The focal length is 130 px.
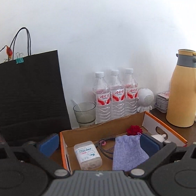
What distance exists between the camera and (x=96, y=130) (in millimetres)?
450

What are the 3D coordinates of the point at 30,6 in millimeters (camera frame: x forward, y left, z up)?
(354, 250, 343)

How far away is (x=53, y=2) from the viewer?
0.374 metres

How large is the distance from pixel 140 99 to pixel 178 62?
9.12 inches

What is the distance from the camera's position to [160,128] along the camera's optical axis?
1.351 feet

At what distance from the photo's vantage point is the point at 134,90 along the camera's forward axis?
0.527m

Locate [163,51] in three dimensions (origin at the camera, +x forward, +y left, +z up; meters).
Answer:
(0.578, -0.333, 0.240)

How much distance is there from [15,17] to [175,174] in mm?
570

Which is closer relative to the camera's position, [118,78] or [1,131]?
[1,131]

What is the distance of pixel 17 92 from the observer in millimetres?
348

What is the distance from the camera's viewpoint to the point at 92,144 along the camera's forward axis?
0.384 meters

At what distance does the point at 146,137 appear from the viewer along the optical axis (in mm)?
120

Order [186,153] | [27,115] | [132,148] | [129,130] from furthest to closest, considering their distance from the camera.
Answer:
[129,130]
[27,115]
[132,148]
[186,153]

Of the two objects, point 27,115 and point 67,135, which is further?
point 67,135

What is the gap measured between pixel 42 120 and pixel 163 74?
1.983 feet

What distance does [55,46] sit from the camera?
1.433 ft

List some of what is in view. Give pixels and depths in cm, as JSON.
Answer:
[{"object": "purple pouch", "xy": [128, 153], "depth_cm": 34.4}, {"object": "box", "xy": [165, 130], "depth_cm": 38.7}, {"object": "yellow flask", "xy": [184, 93], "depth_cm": 43.1}]

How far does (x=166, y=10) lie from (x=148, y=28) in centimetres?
18.7
